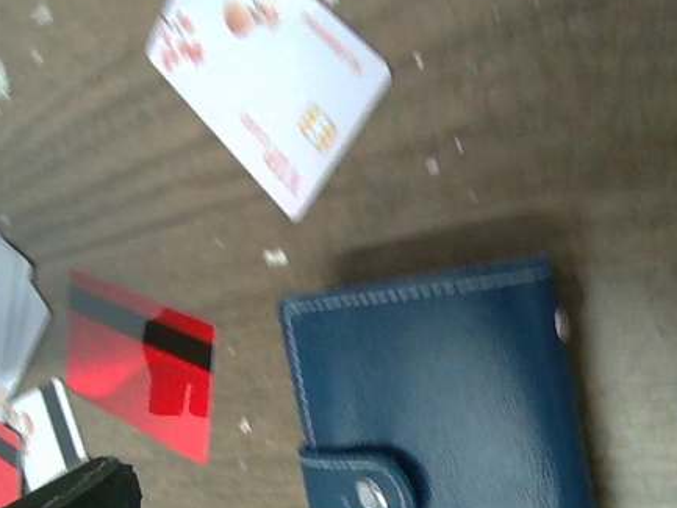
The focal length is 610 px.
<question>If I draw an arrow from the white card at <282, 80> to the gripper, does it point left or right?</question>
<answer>Right.</answer>
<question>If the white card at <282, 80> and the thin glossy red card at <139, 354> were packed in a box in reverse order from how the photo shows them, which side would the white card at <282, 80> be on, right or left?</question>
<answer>Left.</answer>
